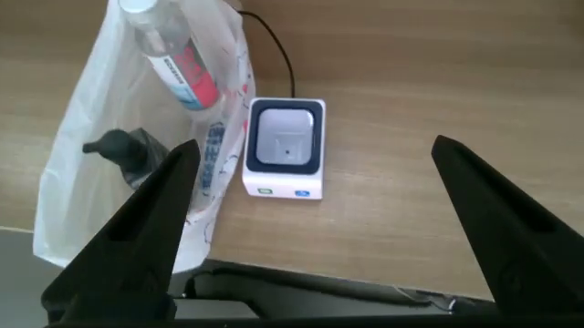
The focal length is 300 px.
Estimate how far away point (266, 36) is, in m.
0.499
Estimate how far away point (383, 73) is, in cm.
45.8
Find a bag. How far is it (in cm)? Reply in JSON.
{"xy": [129, 109], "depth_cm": 41.4}
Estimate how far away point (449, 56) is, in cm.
46.4
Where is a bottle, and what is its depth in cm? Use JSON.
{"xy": [155, 16], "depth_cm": 27.2}
